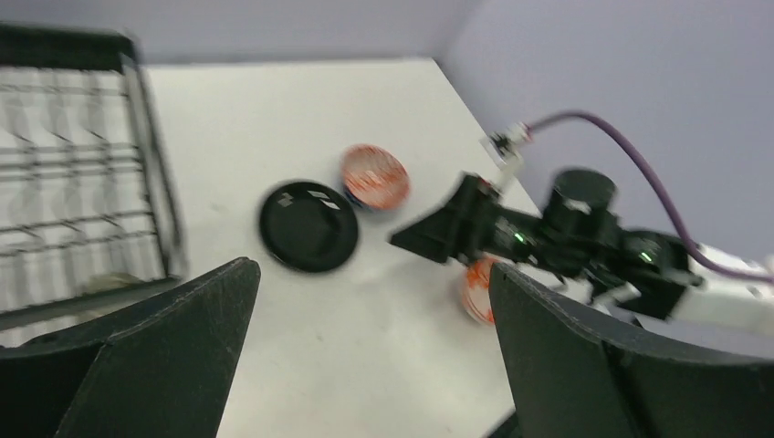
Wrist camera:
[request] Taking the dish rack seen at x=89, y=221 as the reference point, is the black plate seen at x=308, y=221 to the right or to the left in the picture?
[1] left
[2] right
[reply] [2] right
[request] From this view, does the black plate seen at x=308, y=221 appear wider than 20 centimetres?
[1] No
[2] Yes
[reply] [1] No
